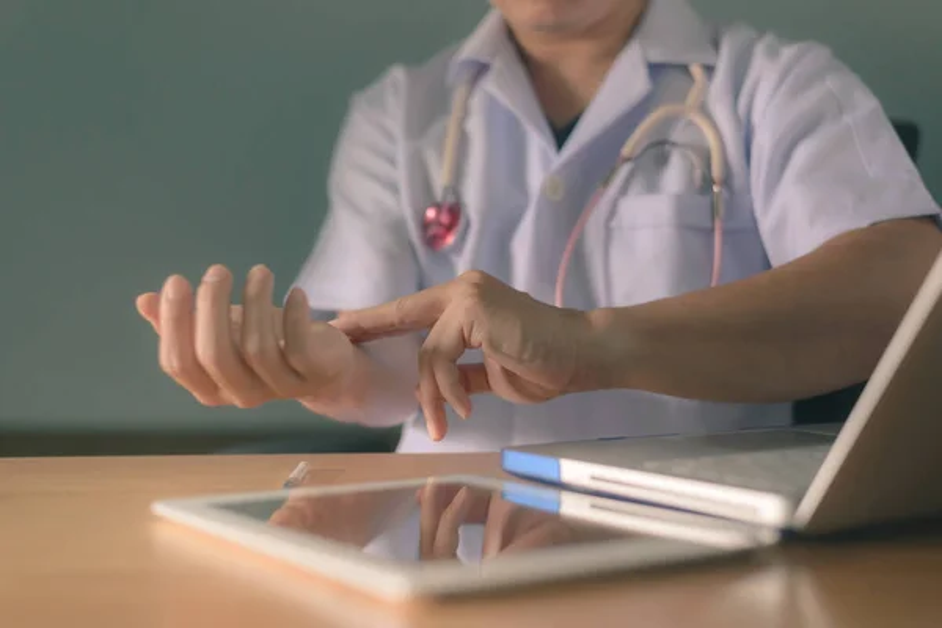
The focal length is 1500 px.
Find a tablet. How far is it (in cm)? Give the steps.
Position in the image: (459, 533)
Opposite edges: (153, 509), (774, 542)
Size in the image = √((774 − 153)² + (542 − 509)²) = 622 px
True size ≈ 24.8 cm
Distance from the camera = focal length × true size ÷ size in the image = 1500 × 24.8 ÷ 622 = 59.8 cm
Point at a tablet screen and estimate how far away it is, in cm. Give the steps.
Position in the image: (429, 520)
Opposite edges: (219, 504), (636, 533)
Size in the image = √((636 − 219)² + (533 − 504)²) = 418 px
True size ≈ 17.3 cm
Distance from the camera = focal length × true size ÷ size in the image = 1500 × 17.3 ÷ 418 = 62.1 cm
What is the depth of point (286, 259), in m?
1.47
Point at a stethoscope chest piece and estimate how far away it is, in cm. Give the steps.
Position in the image: (441, 222)
Opposite edges: (434, 250), (452, 193)
Size in the image = √((452 − 434)² + (250 − 193)²) = 60 px
True size ≈ 5.3 cm
Distance from the camera = focal length × true size ÷ size in the image = 1500 × 5.3 ÷ 60 = 132.5 cm
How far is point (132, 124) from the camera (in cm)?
148.6
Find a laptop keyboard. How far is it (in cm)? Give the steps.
Position in the image: (751, 468)
Opposite edges: (644, 470), (820, 467)
Size in the image = √((820 − 644)² + (470 − 467)²) = 176 px
True size ≈ 8.0 cm
Distance from the camera = focal length × true size ÷ size in the image = 1500 × 8.0 ÷ 176 = 68.2 cm
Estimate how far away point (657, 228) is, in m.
1.30
